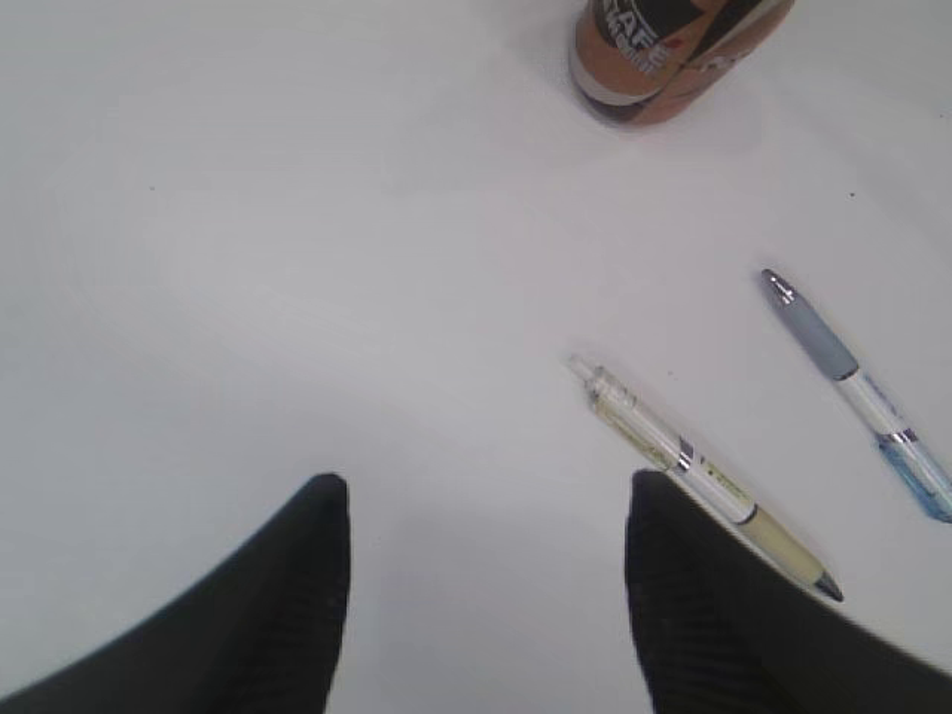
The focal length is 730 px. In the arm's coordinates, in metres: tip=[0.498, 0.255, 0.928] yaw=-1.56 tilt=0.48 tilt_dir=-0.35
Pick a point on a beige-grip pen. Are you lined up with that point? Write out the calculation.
Beige-grip pen: at (613, 400)
Where the gripper would land: (406, 447)
Offset right in the picture: about 0.082 m
Offset up in the picture: about 0.019 m
Picture right, in the arm's axes = (cos(yaw), sin(yaw)) = (cos(-1.56), sin(-1.56)) = (0.011, -1.000)
Picture up, in the arm's axes = (-sin(yaw), cos(yaw)) = (1.000, 0.011)
Move = offset right * picture right + offset up * picture up = 0.082 * (0.011, -1.000) + 0.019 * (1.000, 0.011) = (0.020, -0.082) m
Target = tip + move = (0.498, 0.255) + (0.020, -0.082) = (0.518, 0.173) m
Length of the move = sqrt(0.020^2 + (-0.082)^2) = 0.084 m
Lined up (within 0.02 m)? 0.084 >= 0.02, so no
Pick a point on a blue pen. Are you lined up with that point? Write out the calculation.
Blue pen: at (908, 454)
Where the gripper would land: (406, 447)
Offset right in the picture: about 0.213 m
Offset up in the picture: about -0.003 m
Picture right, in the arm's axes = (cos(yaw), sin(yaw)) = (cos(-1.56), sin(-1.56)) = (0.011, -1.000)
Picture up, in the arm's axes = (-sin(yaw), cos(yaw)) = (1.000, 0.011)
Move = offset right * picture right + offset up * picture up = 0.213 * (0.011, -1.000) + (-0.003) * (1.000, 0.011) = (-0.001, -0.213) m
Target = tip + move = (0.498, 0.255) + (-0.001, -0.213) = (0.497, 0.042) m
Length of the move = sqrt((-0.001)^2 + (-0.213)^2) = 0.213 m
Lined up (within 0.02 m)? 0.213 >= 0.02, so no
